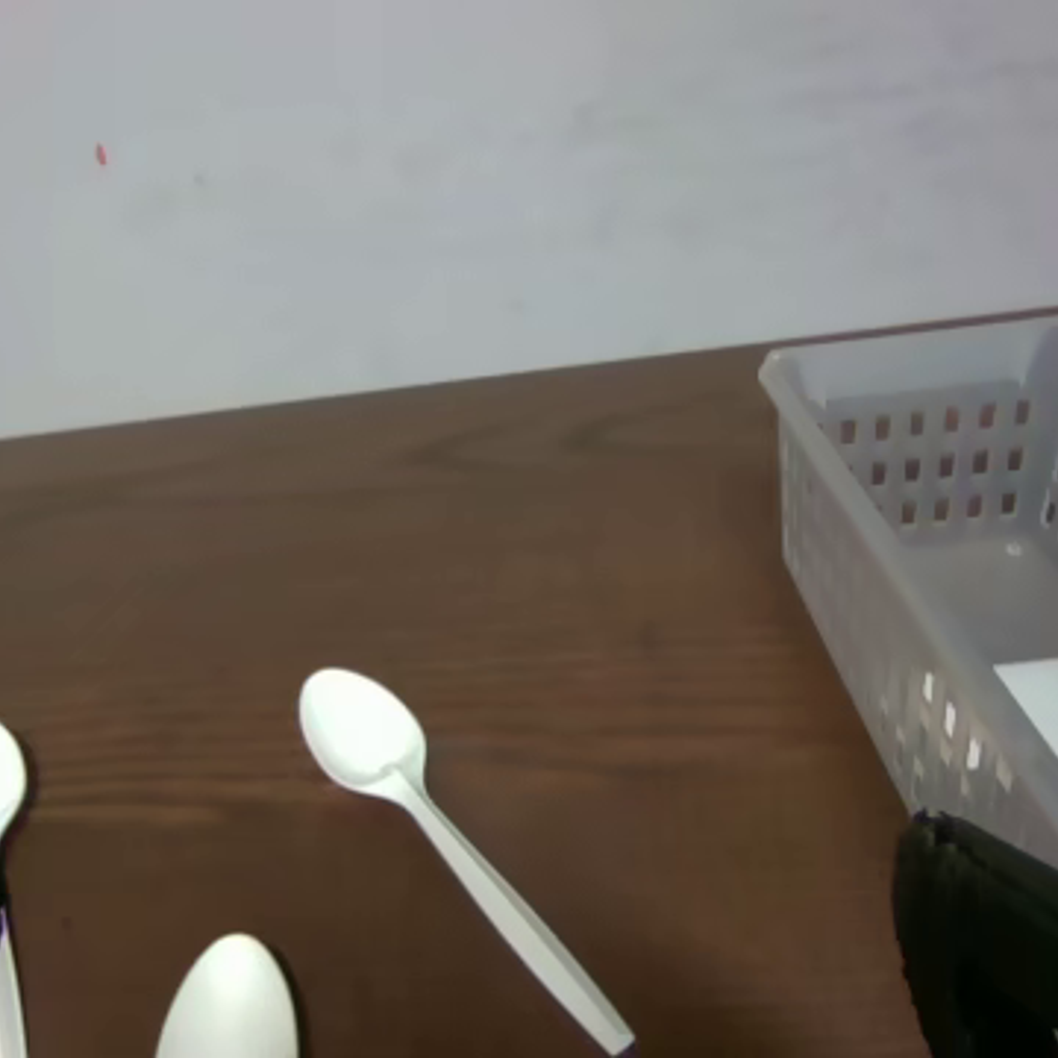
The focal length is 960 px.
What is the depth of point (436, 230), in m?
0.544
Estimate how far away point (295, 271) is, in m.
0.559
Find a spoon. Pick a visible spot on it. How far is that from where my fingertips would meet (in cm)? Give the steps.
Where the fingertips would meet: pixel (425, 868), depth: about 9.5 cm
Spoon: pixel (230, 1000), depth: about 25.8 cm
Forward = object depth - fingertip depth = 25.8 - 9.5 = 16.3 cm
Right of the fingertips: about -5.4 cm
Down from the fingertips: about 9.4 cm
Total distance = sqrt(forward^2 + right^2 + down^2) = sqrt(16.3^2 + (-5.4)^2 + 9.4^2) = 19.6 cm
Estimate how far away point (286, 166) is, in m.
0.526
